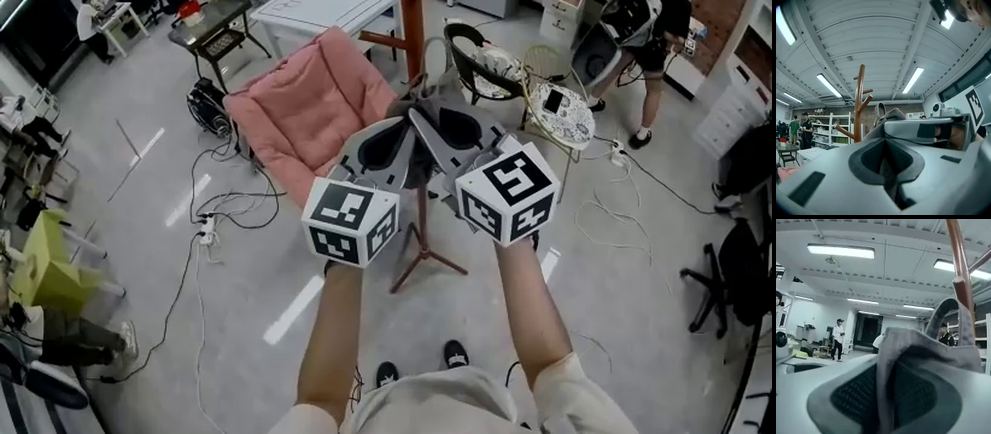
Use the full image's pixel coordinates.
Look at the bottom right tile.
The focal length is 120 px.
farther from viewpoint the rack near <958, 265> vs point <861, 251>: point <861, 251>
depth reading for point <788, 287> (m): 2.78
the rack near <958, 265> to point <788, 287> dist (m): 3.82
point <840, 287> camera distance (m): 4.06
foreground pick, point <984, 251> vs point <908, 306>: point <984, 251>
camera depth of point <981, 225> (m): 1.02
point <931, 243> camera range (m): 1.38
